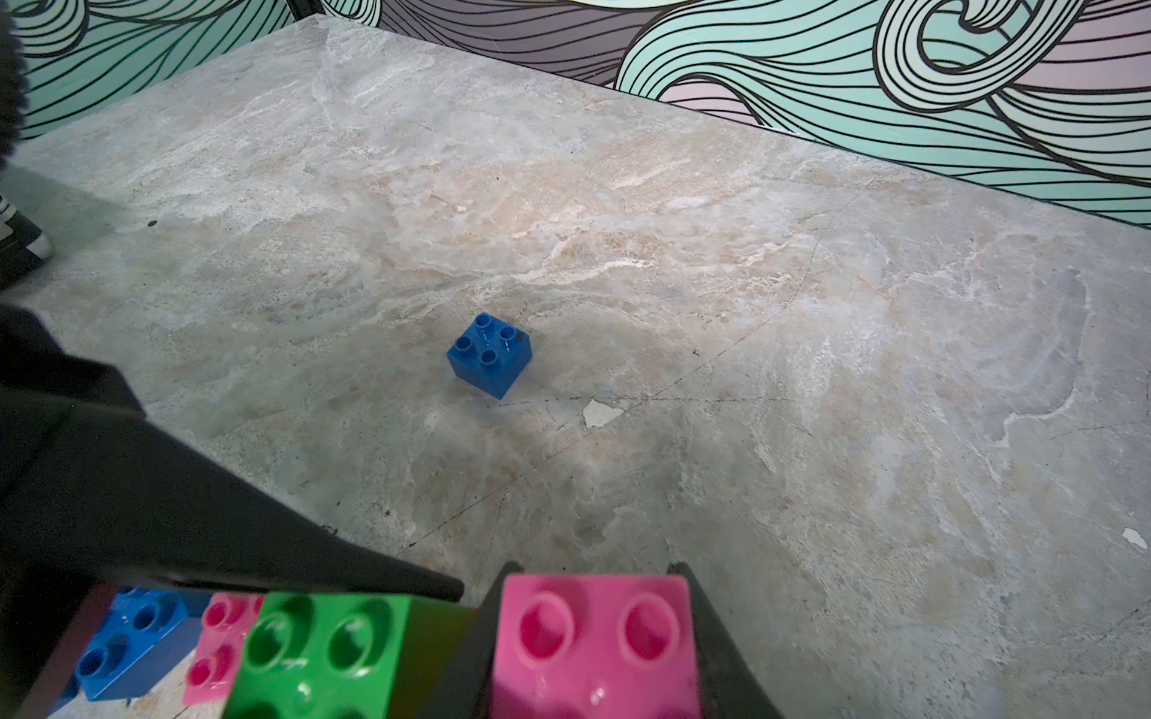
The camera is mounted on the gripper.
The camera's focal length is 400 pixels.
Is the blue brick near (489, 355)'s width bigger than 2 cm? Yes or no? Yes.
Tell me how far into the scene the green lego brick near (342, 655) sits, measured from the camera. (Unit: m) It's 0.072 m away.
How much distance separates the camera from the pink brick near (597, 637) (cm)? Approximately 6.5 cm.
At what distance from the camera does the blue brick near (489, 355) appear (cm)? Approximately 21.2 cm.
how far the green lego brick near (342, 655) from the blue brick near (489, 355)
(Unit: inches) Roughly 5.8 in in a straight line.
